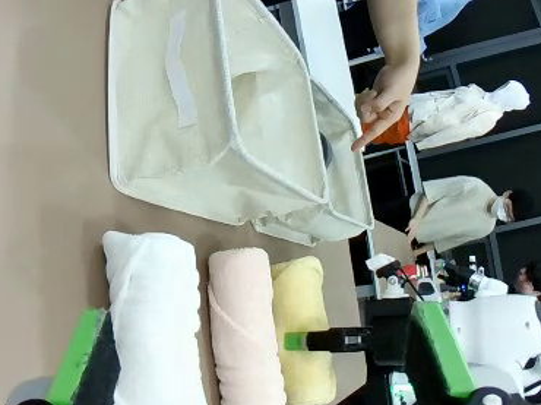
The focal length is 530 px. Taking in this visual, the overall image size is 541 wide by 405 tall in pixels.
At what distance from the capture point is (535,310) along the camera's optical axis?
622 millimetres

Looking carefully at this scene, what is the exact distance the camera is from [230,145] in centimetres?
44.3

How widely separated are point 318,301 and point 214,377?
21.9 centimetres

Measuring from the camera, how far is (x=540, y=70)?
12.592ft

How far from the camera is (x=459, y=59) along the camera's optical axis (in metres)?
4.155

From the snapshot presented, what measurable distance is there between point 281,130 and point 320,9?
1.057 m

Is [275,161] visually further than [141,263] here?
Yes

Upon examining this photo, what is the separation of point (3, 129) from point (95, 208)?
0.117 m

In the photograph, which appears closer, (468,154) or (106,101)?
(106,101)

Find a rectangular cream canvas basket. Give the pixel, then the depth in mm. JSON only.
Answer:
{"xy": [211, 107], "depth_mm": 460}

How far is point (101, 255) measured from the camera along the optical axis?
44.8 centimetres

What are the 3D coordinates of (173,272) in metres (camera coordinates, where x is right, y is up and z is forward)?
(-0.079, -0.058, 0.426)

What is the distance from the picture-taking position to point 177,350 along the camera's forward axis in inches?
16.31

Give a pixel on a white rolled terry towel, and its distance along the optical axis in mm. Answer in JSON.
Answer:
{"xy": [152, 361], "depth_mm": 389}

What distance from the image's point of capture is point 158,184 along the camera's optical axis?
0.497 metres

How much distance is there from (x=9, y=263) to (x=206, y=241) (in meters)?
0.301

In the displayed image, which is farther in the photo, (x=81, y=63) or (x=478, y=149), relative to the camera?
(x=478, y=149)

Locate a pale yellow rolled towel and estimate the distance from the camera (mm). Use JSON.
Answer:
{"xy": [303, 303], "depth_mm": 720}

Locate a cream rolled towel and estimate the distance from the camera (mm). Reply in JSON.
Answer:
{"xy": [244, 341], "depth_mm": 562}

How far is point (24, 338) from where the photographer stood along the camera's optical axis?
0.346m

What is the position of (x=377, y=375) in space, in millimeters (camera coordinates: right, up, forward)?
(409, -657, 1917)
